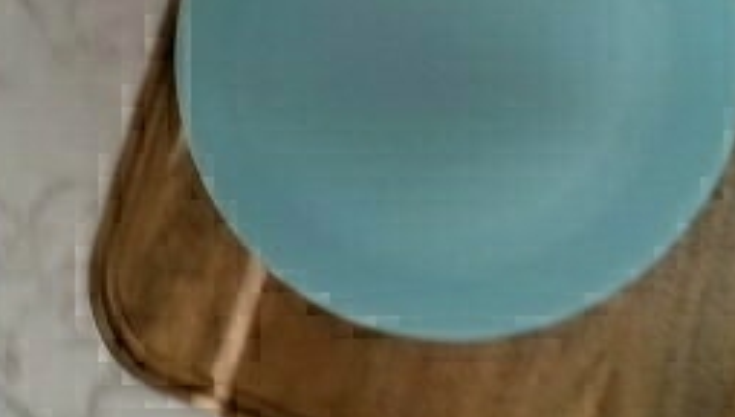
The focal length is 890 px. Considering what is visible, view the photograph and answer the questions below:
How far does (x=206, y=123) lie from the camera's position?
41.7 cm

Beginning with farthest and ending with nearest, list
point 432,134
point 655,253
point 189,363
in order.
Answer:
point 189,363 → point 432,134 → point 655,253

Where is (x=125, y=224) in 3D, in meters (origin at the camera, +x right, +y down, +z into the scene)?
(-0.122, 0.008, 0.450)

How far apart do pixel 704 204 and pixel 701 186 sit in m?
0.022

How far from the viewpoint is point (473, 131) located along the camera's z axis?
40.7 cm

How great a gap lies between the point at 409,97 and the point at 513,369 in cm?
13.3

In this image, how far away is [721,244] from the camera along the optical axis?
1.281 ft

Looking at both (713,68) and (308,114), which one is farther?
(308,114)

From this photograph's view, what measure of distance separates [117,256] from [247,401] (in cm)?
9.8

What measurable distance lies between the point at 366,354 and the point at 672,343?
0.137 meters

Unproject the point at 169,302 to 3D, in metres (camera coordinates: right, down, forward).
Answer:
(-0.099, 0.047, 0.445)

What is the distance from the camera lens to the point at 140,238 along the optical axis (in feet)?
1.469

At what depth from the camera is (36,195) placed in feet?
1.529

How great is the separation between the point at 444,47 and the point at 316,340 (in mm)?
151

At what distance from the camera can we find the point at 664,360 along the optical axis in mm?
395

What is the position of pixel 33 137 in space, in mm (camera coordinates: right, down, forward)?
(-176, -37, 467)

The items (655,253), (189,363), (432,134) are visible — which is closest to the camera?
(655,253)

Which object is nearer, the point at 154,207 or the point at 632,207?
the point at 632,207

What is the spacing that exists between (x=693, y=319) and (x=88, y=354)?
0.293m

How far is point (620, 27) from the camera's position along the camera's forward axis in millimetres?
393

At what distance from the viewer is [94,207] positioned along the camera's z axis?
18.09 inches

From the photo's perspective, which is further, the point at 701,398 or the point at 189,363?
the point at 189,363

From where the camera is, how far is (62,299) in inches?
18.19
